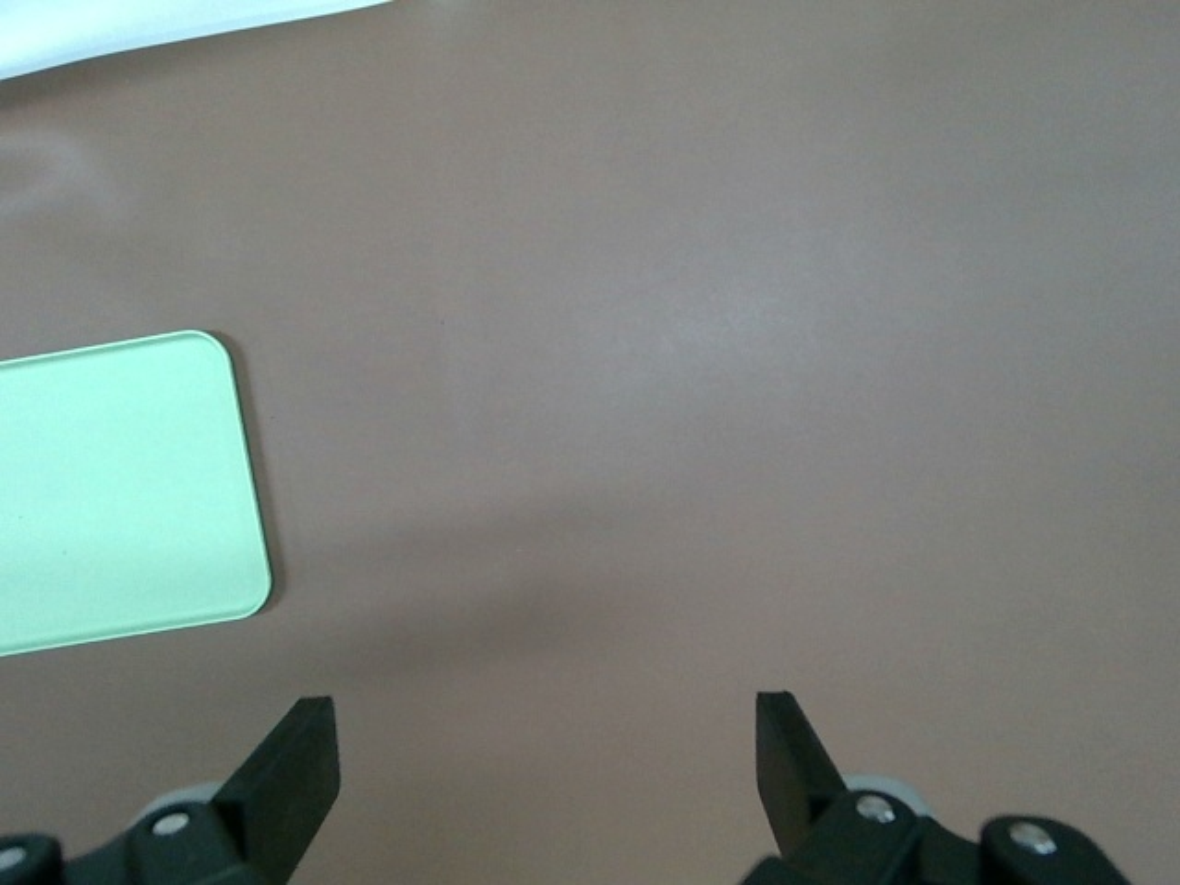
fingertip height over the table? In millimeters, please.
around 480mm
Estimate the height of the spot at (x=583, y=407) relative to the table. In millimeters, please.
around 0mm
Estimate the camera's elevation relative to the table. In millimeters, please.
around 640mm
